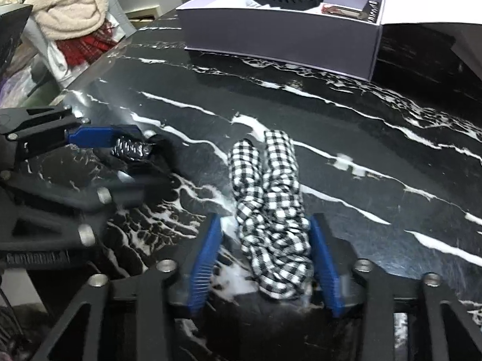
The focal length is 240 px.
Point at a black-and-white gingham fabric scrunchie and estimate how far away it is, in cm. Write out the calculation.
Position in the image: (270, 201)
Endpoints: (235, 218), (304, 211)
Apparent span = √((304 − 235)² + (218 − 211)²) = 69 px
Actual span ≈ 3.3 cm
Depth = focal length × actual span / apparent span = 240 × 3.3 / 69 = 11.5 cm
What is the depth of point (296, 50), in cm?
21.2
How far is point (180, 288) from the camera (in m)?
0.067
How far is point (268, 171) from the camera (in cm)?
12.9
